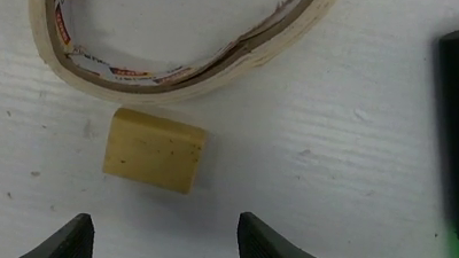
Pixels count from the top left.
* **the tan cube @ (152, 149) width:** 3.2 cm
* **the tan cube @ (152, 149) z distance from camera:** 15.4 cm
